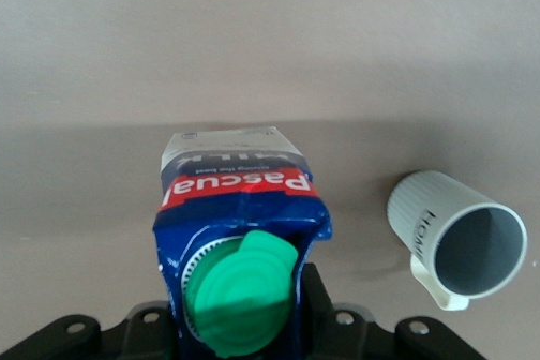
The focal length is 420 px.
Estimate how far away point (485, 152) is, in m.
0.409
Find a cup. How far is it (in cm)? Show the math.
Position in the image: (466, 241)
Edge pixels: (409, 176), (500, 287)
Size in pixels = sqrt((500 - 409)^2 + (287 - 176)^2) = 144 px
Physical size ≈ 11.9 cm
Depth = focal length * physical size / size in pixels = 420 * 11.9 / 144 = 34.7 cm
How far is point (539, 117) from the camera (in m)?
0.408
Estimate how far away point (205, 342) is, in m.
0.116
